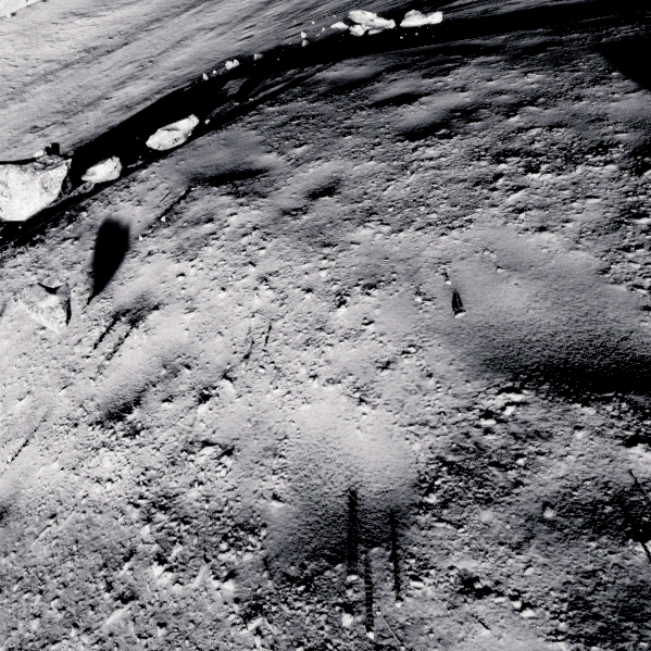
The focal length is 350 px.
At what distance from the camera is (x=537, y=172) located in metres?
3.00

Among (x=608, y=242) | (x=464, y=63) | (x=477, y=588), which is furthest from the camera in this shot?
(x=464, y=63)

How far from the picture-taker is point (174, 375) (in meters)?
3.00

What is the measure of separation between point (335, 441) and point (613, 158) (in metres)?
3.25

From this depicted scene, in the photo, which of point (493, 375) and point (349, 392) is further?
point (349, 392)

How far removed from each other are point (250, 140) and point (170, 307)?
271cm

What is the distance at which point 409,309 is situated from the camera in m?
2.48

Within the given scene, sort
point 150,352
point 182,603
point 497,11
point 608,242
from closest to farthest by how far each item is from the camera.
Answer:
point 182,603
point 608,242
point 150,352
point 497,11

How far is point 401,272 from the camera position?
2.70 metres

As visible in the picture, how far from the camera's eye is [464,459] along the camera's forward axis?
1898 mm

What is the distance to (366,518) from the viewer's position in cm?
194

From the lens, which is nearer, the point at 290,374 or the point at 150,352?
the point at 290,374

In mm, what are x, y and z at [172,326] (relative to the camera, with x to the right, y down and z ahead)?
(-1436, 15, 3301)

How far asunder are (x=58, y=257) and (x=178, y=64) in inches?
1296

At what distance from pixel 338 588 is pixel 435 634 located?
50cm

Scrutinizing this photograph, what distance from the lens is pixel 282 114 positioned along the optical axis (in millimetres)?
5117

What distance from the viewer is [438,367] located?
2.18 metres

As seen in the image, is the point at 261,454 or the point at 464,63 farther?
the point at 464,63

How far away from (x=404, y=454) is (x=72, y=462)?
2816mm

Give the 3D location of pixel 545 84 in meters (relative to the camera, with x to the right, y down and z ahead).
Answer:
(2.48, -2.71, 3.91)

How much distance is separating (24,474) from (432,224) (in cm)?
419

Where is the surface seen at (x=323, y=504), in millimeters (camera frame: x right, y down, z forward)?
(-12, 1079, 2067)

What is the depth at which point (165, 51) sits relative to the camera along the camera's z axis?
3303 cm
